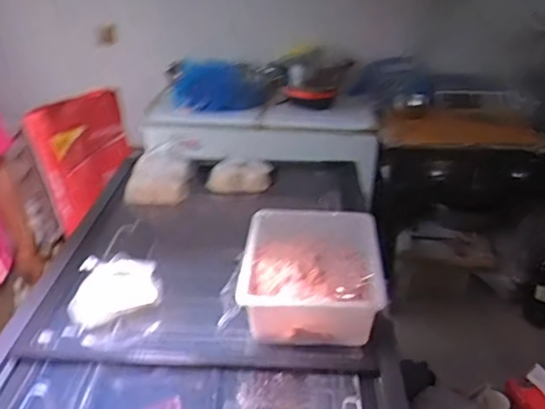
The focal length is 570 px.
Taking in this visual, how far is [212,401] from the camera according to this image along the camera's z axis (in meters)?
1.442

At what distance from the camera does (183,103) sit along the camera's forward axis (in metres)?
2.605

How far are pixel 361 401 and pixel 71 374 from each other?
2.099 feet

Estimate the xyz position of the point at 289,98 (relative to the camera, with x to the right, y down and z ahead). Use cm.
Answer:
(8.2, -50.8, 272.1)

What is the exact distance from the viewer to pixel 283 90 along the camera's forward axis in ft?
8.828

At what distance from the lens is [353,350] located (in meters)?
1.186

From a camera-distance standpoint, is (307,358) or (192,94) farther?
(192,94)

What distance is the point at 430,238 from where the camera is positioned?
2835 millimetres

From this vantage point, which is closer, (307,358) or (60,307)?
(307,358)

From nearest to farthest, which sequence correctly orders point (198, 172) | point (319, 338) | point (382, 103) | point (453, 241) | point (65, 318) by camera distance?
point (319, 338)
point (65, 318)
point (198, 172)
point (382, 103)
point (453, 241)

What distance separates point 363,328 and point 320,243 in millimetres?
333

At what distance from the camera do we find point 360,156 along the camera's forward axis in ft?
8.747

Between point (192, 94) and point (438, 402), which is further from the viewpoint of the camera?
point (192, 94)

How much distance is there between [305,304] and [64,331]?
574 mm

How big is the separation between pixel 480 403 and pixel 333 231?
599mm

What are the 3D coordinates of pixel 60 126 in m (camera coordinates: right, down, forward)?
(-0.930, -0.342, 2.483)

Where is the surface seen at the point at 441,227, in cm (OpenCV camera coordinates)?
(85.5, 11.7, 285.9)

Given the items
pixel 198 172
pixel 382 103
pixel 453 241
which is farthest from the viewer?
pixel 453 241

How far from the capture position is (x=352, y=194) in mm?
2042

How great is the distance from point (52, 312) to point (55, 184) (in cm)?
137.1

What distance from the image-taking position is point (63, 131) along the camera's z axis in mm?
2486

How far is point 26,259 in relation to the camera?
1591mm

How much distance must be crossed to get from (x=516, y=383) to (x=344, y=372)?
634 mm
